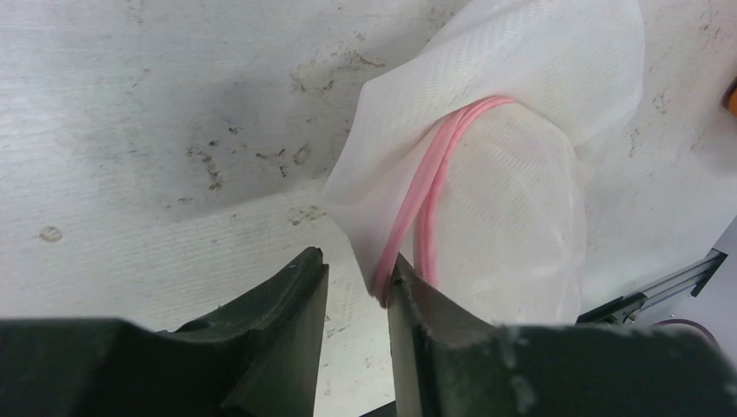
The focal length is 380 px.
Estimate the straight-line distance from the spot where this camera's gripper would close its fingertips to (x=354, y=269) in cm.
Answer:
7.8

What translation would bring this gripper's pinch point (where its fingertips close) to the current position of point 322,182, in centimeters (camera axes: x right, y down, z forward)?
(-1.6, -3.1, 3.2)

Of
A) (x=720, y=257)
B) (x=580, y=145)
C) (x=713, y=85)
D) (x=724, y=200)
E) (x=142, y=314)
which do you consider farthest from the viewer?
(x=720, y=257)

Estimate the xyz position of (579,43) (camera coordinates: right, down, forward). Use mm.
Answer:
(90, -72, 158)

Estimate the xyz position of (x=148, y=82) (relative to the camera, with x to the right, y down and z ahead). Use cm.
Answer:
(-7.5, -4.5, 12.8)

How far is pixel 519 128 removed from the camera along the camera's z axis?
168 millimetres

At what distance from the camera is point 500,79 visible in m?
0.149

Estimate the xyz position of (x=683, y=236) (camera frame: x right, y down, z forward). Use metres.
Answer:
(0.402, 0.030, 0.471)

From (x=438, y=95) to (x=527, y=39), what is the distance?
0.045 metres

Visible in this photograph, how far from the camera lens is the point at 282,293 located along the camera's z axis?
96 mm

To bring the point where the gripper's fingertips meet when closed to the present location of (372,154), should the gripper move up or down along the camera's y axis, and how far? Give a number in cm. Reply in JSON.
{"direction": "up", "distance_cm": 3.7}

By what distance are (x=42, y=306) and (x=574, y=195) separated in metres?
0.237

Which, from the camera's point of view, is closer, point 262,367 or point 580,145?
point 262,367

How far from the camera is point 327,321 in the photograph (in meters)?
0.239

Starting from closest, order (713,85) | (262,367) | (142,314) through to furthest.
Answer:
(262,367) < (142,314) < (713,85)

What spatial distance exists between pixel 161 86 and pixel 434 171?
10.1 cm

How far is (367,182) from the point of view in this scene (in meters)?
0.134

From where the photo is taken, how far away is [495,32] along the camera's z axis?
12.7 centimetres

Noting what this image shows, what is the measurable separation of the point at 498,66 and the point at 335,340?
0.194m

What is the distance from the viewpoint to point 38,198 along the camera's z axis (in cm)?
13.1

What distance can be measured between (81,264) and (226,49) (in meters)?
0.104

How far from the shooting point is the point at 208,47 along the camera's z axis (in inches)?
5.12

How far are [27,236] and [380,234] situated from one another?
12.9 centimetres

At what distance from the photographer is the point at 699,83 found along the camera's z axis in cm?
29.2

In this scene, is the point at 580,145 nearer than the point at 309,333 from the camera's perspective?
No

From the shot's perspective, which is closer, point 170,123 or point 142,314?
point 170,123

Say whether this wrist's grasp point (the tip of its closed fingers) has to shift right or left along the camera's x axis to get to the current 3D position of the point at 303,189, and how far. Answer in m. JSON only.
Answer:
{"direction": "left", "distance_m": 0.025}
